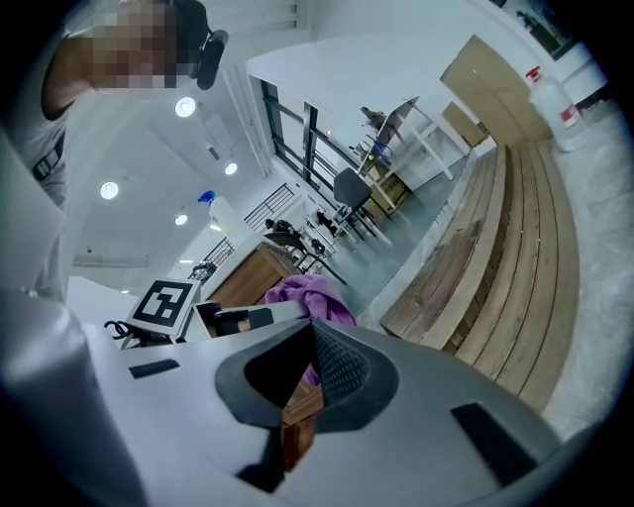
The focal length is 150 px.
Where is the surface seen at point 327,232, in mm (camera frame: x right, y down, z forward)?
(477, -591, 5412)

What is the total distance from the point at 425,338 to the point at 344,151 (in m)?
3.583

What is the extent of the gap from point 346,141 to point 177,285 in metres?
3.507

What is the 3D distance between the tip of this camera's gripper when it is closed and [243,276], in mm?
208

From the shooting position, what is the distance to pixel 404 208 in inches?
62.93

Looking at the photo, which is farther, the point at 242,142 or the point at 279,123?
the point at 242,142

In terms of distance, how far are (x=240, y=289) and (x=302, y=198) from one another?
19.783 ft

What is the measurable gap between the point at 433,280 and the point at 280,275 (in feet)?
2.163

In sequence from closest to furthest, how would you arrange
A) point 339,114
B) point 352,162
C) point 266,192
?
1. point 339,114
2. point 352,162
3. point 266,192

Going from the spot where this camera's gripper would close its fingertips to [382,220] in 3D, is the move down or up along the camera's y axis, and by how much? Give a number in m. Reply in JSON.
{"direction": "up", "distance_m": 0.451}

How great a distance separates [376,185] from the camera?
74.45 inches

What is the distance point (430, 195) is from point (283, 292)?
5.128 ft

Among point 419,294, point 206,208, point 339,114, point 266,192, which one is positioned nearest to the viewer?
point 419,294

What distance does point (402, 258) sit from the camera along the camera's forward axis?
0.754 metres

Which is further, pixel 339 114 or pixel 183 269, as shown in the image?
pixel 183 269

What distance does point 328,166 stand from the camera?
381.3cm

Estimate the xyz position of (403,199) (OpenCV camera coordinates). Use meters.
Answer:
(1.284, -0.703, 1.909)

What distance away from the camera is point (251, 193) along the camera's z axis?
19.682ft

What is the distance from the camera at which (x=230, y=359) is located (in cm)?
5.2

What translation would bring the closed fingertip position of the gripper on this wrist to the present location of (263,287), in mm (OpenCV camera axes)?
(-90, 22, 164)

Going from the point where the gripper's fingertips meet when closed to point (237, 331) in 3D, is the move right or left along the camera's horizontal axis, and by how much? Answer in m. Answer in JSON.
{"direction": "left", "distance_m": 0.067}

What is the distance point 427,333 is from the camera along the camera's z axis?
15.47 inches

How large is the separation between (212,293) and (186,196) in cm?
579.4

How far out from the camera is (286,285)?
7.96 inches

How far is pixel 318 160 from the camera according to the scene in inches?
153.90

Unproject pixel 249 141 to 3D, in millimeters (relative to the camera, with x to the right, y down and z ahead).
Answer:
(-2273, -3749, 4323)

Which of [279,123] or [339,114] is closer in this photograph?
[339,114]
